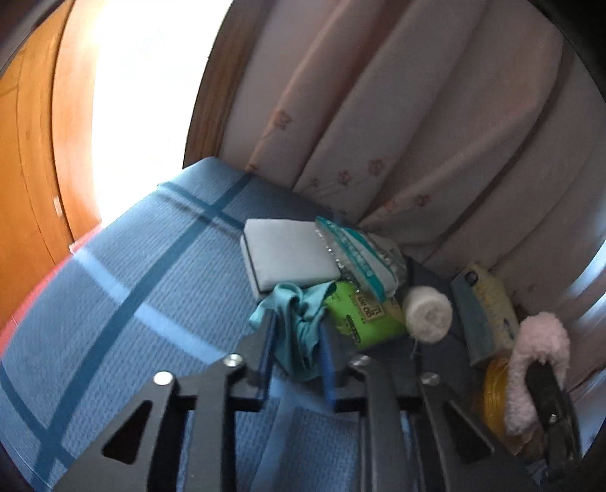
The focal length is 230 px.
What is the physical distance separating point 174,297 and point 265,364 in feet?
0.281

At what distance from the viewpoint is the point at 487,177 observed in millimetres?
175

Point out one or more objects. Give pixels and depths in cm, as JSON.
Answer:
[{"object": "green packet", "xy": [358, 314], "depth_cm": 14.1}, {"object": "white sponge", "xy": [282, 252], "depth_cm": 15.6}, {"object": "white roll", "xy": [428, 314], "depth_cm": 12.6}, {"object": "crumpled teal cloth", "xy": [299, 322], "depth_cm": 11.5}]

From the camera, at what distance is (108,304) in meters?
0.104

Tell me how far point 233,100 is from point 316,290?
263 millimetres

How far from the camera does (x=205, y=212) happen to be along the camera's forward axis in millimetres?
189

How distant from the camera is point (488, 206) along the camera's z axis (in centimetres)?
19.8

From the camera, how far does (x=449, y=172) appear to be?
0.586ft

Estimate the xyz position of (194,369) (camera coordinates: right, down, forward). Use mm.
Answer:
(-56, 60, 107)

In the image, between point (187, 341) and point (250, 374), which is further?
point (187, 341)

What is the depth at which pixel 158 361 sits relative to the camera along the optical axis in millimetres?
100

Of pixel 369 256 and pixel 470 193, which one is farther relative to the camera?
pixel 470 193

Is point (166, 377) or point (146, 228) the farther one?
point (146, 228)

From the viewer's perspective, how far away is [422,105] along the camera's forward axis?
0.160 meters

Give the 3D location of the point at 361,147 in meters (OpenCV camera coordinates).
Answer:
(0.063, -0.110, 0.203)

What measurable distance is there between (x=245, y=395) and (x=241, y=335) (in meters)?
0.070

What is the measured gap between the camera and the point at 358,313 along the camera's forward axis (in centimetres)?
14.2

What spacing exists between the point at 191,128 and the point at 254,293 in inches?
10.92
